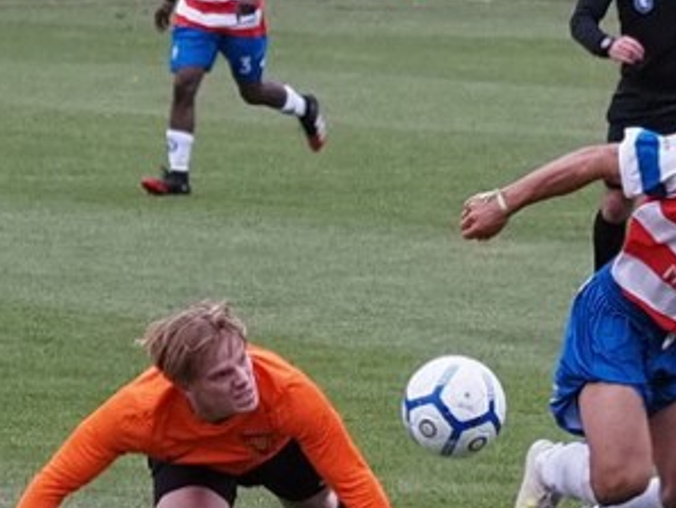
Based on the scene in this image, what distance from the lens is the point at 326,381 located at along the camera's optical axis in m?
24.4

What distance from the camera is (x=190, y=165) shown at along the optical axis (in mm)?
39372

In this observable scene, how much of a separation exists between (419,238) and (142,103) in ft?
53.2

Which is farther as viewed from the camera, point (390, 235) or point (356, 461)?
point (390, 235)

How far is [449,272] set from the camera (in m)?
30.7

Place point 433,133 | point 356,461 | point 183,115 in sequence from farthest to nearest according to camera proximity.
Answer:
point 433,133, point 183,115, point 356,461

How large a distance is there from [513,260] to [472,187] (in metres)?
6.00

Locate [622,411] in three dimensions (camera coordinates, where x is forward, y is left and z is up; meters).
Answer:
(16.86, -0.77, -0.43)

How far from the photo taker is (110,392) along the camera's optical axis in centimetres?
2397

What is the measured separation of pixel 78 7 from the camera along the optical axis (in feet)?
240

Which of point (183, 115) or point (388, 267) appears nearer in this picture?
point (388, 267)

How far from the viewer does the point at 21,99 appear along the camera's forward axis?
4984 cm

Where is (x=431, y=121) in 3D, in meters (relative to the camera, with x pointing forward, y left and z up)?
(46.25, -0.70, 0.98)

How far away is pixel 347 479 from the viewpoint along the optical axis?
16171mm

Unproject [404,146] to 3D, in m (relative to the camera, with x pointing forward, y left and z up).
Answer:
(42.63, -0.45, 0.73)

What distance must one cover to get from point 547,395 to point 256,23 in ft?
52.4

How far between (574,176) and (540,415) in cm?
657

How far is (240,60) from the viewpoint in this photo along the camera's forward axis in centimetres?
3966

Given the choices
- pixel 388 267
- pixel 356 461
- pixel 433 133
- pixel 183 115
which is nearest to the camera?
pixel 356 461

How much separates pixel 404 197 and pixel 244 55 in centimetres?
298

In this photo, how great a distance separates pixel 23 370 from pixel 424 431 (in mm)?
7370

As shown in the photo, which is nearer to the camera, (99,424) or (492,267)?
(99,424)

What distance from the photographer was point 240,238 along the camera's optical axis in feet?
109
